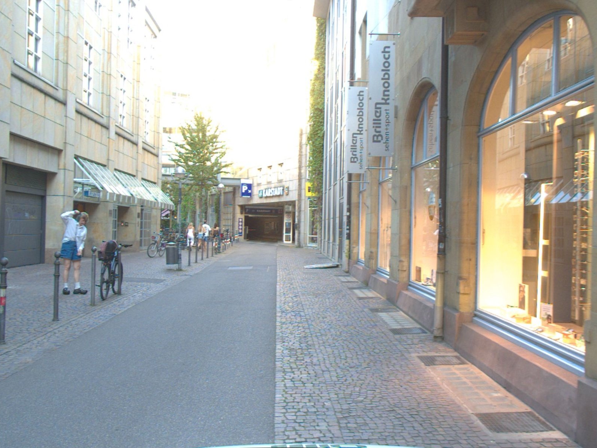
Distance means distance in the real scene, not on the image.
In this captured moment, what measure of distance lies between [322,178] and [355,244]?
1437cm

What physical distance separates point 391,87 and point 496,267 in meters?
5.35

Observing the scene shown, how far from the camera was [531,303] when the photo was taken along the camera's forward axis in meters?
6.75

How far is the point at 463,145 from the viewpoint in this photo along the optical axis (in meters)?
7.49

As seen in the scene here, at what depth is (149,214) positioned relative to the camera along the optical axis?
35.8 meters

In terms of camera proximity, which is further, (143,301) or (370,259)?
(370,259)

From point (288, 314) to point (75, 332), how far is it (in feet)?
11.4

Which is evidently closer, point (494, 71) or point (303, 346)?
point (494, 71)

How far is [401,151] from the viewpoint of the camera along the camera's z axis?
11.6m

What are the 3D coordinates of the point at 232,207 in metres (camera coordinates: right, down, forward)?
(-6.49, -1.57, 59.17)

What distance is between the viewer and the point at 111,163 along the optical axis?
26465 mm

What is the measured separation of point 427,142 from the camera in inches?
404

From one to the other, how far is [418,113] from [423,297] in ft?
10.4

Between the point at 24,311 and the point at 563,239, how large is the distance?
8637 millimetres

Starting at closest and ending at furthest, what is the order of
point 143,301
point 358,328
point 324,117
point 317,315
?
point 358,328
point 317,315
point 143,301
point 324,117

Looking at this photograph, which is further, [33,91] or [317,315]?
[33,91]

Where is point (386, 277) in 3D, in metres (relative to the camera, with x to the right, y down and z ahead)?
(2.01, 1.18, 13.83)

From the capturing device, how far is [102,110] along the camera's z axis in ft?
85.3

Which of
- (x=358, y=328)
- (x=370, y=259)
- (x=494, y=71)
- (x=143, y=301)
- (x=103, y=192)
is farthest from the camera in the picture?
(x=103, y=192)

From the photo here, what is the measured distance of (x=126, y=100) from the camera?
1184 inches

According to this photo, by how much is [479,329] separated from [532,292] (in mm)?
719

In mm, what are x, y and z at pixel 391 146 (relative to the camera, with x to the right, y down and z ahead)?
(1819, -1450, 11790)

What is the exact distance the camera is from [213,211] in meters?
65.7
